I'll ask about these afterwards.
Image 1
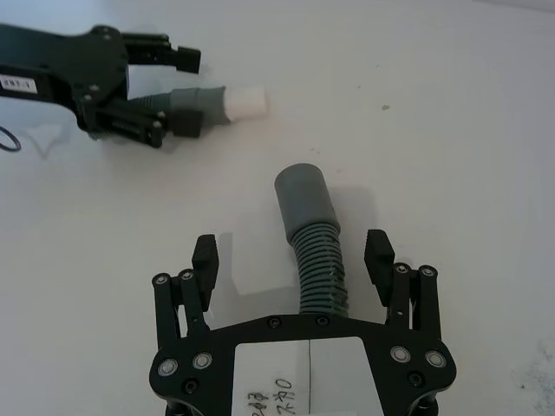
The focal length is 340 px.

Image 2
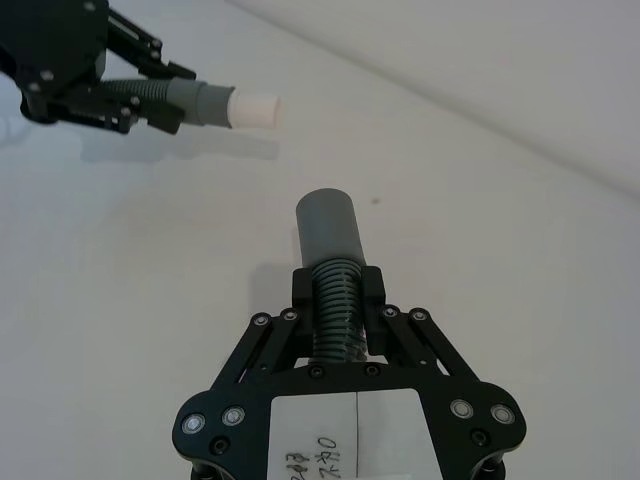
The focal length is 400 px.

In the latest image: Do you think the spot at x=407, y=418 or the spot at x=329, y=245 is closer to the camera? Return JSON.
{"value": "spot at x=407, y=418"}
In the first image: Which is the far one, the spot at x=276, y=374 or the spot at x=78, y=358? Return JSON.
{"value": "spot at x=78, y=358"}
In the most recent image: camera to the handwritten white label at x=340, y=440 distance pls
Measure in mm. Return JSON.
{"value_mm": 102}
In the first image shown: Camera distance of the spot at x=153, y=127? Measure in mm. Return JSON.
{"value_mm": 198}
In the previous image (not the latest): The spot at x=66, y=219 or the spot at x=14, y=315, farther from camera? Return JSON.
{"value": "spot at x=66, y=219"}
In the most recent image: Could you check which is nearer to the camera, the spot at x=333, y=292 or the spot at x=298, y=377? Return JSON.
{"value": "spot at x=298, y=377"}
